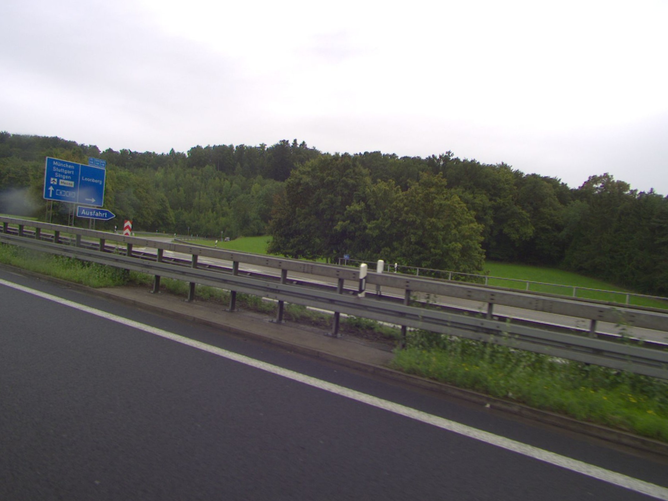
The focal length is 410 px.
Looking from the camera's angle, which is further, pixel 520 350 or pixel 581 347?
pixel 520 350

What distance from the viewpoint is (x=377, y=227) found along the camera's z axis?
29.7 metres

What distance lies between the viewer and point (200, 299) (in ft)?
32.6

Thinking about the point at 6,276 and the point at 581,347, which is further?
the point at 6,276

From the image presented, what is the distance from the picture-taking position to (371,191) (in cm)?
3370

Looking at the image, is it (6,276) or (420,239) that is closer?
(6,276)

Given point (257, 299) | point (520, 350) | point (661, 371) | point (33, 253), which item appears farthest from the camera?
point (33, 253)

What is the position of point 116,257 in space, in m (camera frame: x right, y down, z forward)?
(-5.71, 0.18, 10.69)

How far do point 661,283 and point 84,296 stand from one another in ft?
312

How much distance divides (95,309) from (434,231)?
2282 cm

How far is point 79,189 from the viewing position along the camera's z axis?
144ft

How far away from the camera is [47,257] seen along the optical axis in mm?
12889

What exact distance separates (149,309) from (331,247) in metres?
24.5

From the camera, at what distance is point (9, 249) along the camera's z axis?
539 inches

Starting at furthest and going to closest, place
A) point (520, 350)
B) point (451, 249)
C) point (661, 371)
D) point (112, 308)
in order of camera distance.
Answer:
point (451, 249)
point (112, 308)
point (520, 350)
point (661, 371)

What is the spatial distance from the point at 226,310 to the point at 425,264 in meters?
20.1

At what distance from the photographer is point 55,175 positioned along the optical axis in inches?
1655

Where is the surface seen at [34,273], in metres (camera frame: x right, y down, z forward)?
(-8.69, 0.63, 11.77)

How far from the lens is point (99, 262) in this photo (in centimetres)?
1097

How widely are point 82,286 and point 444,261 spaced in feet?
71.7

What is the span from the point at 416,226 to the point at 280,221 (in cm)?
1434

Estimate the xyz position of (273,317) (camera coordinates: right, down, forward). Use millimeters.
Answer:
(-1307, 1387, 8794)

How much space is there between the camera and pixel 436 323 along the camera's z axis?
630cm
